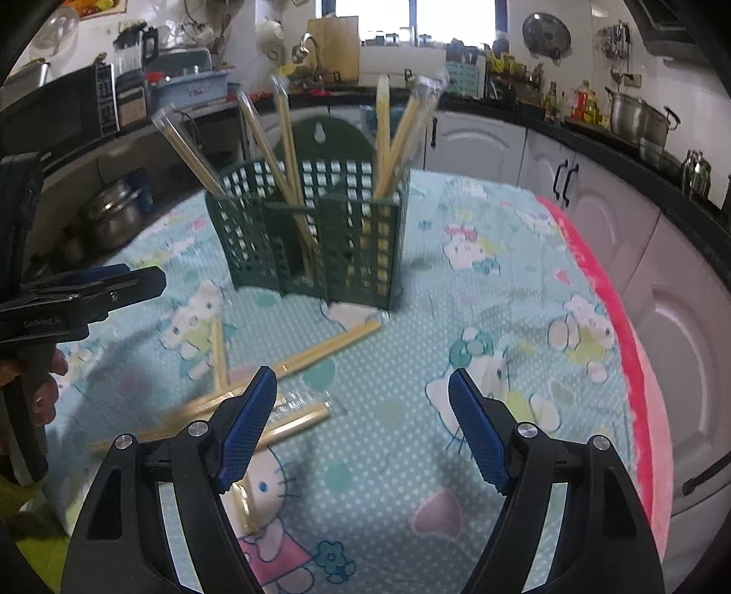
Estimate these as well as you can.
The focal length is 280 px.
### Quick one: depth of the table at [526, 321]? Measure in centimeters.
23.7 centimeters

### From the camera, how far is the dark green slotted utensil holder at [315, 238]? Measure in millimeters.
224 millimeters

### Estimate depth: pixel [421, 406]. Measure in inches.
7.2 inches

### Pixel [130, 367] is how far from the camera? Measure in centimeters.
19.4 centimeters

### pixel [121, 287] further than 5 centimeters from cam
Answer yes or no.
Yes

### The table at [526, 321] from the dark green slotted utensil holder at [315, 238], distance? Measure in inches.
8.2 inches

